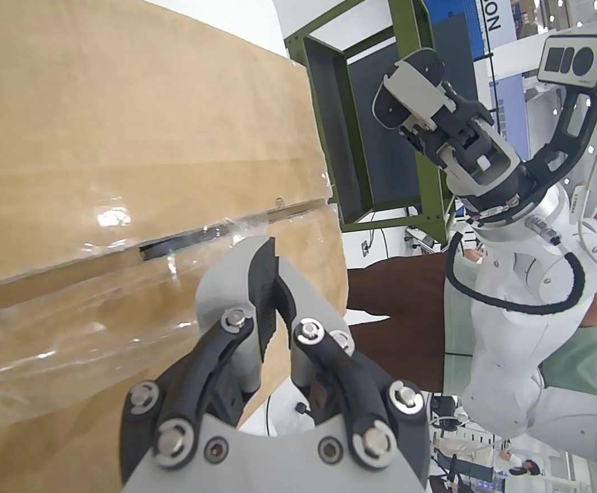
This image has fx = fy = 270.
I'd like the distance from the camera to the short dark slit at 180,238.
14.5 centimetres
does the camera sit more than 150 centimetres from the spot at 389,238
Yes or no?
Yes
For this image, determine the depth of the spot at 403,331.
74.5 centimetres
